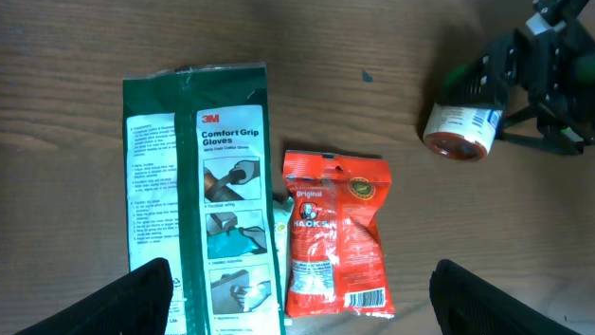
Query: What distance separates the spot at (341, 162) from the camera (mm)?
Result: 314 mm
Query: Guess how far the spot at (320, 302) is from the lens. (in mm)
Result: 292 mm
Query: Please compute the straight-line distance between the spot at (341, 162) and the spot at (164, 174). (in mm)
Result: 169 mm
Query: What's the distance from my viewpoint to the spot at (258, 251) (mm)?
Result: 267 mm
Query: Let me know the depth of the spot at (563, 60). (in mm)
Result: 250 mm
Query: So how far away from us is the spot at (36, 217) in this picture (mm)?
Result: 275 mm
